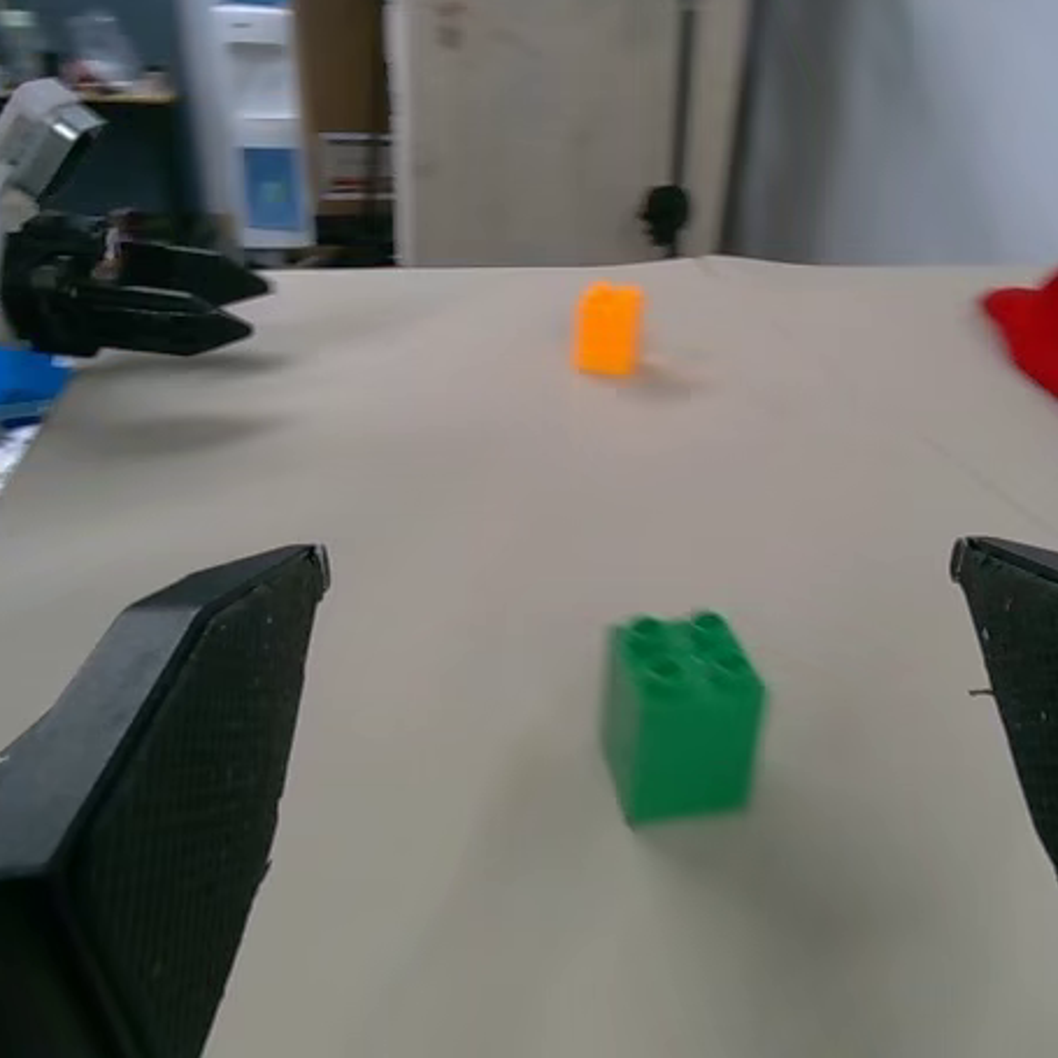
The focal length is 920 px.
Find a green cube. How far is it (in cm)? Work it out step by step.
Pixel: (684, 712)
Edge pixels: (684, 617), (684, 817)
Span in the image = 817 - 617 = 200 px
Physical span ≈ 4.9 cm
Distance from the camera = focal length * physical span / span in the image = 920 * 4.9 / 200 = 22.5 cm
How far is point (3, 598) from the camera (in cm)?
28.6
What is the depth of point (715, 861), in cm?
21.3
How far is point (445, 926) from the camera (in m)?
0.193
